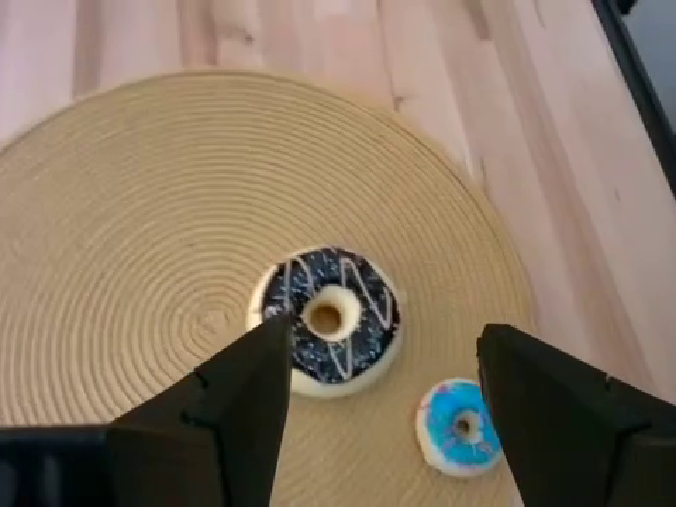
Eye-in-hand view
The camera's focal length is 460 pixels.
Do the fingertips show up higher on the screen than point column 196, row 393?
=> yes
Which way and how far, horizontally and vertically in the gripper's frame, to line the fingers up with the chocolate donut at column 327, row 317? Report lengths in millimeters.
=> 22 mm to the left, 60 mm down
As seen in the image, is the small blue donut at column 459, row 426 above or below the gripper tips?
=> below
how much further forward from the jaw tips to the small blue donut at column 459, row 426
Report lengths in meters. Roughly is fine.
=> 0.10 m
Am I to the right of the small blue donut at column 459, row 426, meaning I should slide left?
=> no
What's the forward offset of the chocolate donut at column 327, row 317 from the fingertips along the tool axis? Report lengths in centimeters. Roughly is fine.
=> 13 cm
